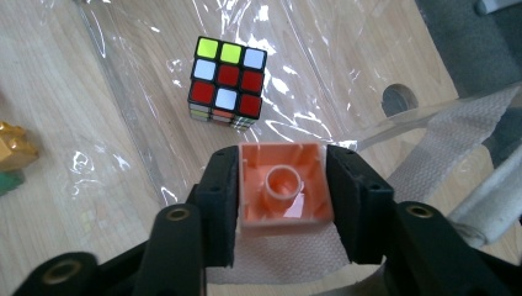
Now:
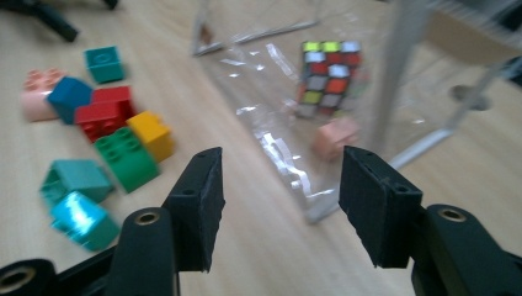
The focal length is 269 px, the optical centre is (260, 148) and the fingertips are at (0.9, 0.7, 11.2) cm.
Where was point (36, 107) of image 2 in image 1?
out of view
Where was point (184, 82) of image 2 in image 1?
[60, 54]
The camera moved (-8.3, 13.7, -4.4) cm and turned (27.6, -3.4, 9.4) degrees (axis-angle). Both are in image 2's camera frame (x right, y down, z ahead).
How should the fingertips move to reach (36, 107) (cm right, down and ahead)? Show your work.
In image 1: out of view, so can't triangulate
Depth by eye ≈ 24.0 cm
Right of the camera ≈ -20.2 cm
Down from the camera ≈ -3.6 cm
Offset = (right, down, depth) − fingertips = (-20.2, -3.6, 24.0) − (0.9, 0.7, 11.2) = (-21.1, -4.3, 12.8) cm
If I closed now, would that point be between the fingertips? no
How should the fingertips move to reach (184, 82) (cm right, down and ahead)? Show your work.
In image 1: (60, 54)
Lens distortion: small
Without the rotation = (60, 54) rotated by (-27.6, 3.4, -9.4) degrees = (86, 219)
Parallax in y = 219 − 82 = 137 px
Pixels from centre = 219 − 148 = 71 px
Depth = (focal length × move down − pixels from centre × move ahead) / parallax = (269 × 13.7 − 71 × (-4.4)) / 137 = (3685.3 − (-312.4)) / 137 = 3997.7 / 137 = 29.2 cm
Right of the camera ≈ -8.4 cm
Down from the camera ≈ -7.2 cm
Offset = (right, down, depth) − fingertips = (-8.4, -7.2, 29.2) − (0.9, 0.7, 11.2) = (-9.3, -7.9, 18.0) cm
If I closed now, would that point be between the fingertips? no
